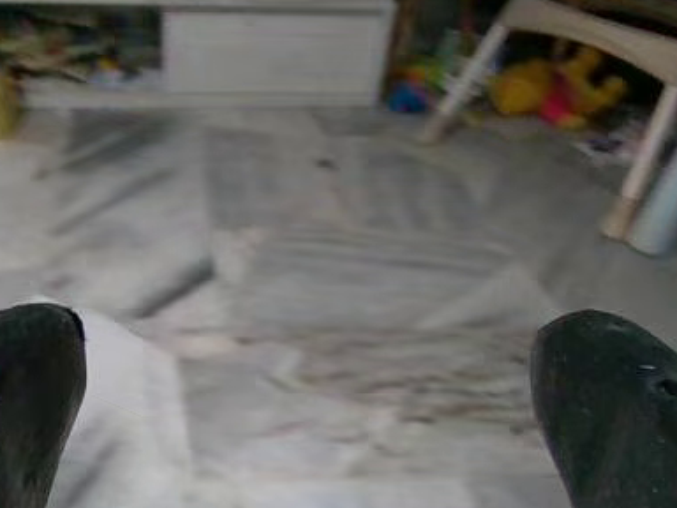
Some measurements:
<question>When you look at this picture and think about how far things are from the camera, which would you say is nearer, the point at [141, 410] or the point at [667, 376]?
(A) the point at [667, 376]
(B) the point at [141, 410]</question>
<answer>A</answer>
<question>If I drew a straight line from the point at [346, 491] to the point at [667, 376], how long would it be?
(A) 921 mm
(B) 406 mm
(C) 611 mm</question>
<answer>A</answer>
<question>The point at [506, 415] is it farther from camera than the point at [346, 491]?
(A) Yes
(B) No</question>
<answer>A</answer>
